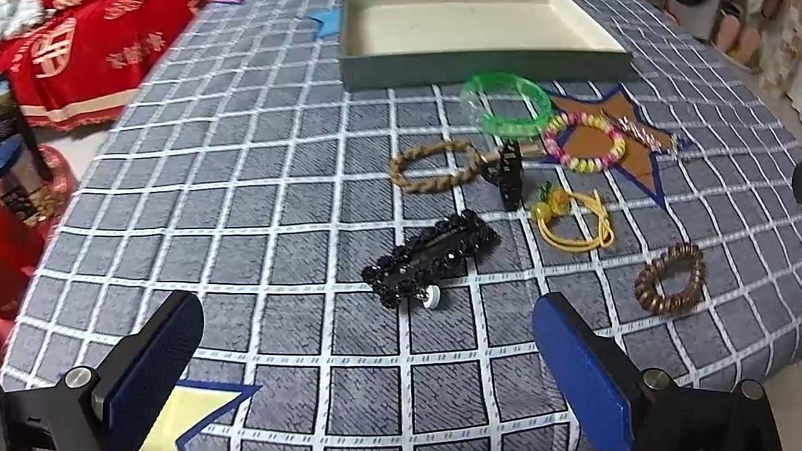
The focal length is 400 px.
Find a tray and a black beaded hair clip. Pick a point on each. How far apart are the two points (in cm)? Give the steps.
Tray: pixel (405, 32), depth ≈ 41.7 cm
Black beaded hair clip: pixel (433, 255), depth ≈ 20.8 cm
Offset across the image ≈ 20.5 cm
Depth offset = 41.7 − 20.8 = 20.9 cm
Total distance = √(offset across the image² + depth offset²) = √(20.5² + 20.9²) = 29.3 cm
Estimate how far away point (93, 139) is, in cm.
131.2
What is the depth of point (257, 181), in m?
0.276
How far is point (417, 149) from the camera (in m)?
0.275
